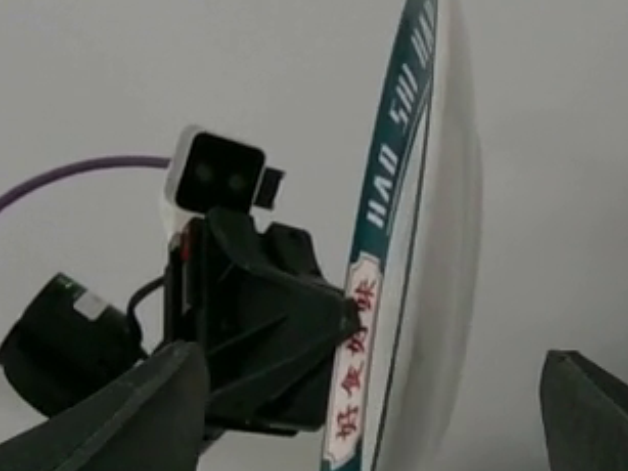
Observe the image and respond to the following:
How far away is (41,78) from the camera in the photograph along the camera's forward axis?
761mm

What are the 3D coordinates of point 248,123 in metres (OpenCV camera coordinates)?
(-0.059, -0.103, 0.755)

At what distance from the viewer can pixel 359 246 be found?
299mm

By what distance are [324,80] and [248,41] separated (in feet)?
0.250

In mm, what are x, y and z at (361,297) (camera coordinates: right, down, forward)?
(18, 23, 294)

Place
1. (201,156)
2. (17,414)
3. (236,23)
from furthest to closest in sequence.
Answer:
(17,414)
(236,23)
(201,156)

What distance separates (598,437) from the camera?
0.353 feet

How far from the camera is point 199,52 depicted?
0.745 meters

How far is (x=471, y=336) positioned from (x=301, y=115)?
0.275m

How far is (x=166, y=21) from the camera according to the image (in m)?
0.741

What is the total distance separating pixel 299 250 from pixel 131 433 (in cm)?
29.0

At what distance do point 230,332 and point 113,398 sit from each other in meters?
0.239

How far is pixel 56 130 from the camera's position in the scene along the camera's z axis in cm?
77.1

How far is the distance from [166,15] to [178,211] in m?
0.383

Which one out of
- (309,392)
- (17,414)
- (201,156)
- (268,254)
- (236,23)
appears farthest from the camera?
(17,414)

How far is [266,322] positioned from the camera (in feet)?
1.085

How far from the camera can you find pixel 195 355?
145mm

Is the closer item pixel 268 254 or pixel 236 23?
pixel 268 254

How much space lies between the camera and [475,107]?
74.3cm

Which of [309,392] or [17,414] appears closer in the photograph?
[309,392]

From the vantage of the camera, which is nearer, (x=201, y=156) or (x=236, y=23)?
(x=201, y=156)

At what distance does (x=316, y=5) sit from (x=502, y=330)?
1.181 feet

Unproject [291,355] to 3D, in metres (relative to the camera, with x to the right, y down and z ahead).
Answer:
(-0.008, 0.047, 0.315)
